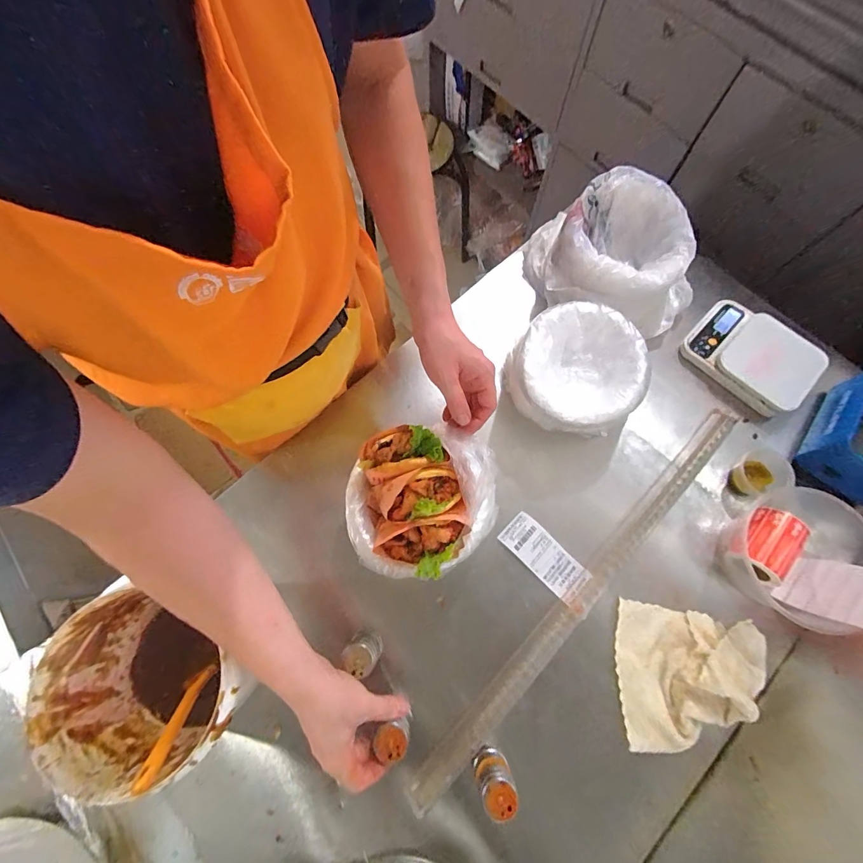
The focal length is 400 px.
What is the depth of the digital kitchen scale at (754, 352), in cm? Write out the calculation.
Endpoints: (701, 318), (809, 394)
True span ≈ 21.3 cm
Span in the image = √((809 - 701)² + (394 - 318)²) = 132 px
Depth = focal length · true span / span in the image = 400 · 21.3 / 132 = 64.5 cm
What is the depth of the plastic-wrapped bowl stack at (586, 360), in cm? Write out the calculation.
Endpoints: (504, 369), (650, 369)
True span ≈ 22.2 cm
Span in the image = 650 - 504 = 146 px
Depth = focal length · true span / span in the image = 400 · 22.2 / 146 = 60.8 cm
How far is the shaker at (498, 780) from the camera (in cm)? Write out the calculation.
Endpoints: (483, 746), (508, 821)
True span ≈ 9.0 cm
Span in the image = √((508 - 483)² + (821 - 746)²) = 79 px
Depth = focal length · true span / span in the image = 400 · 9.0 / 79 = 45.6 cm
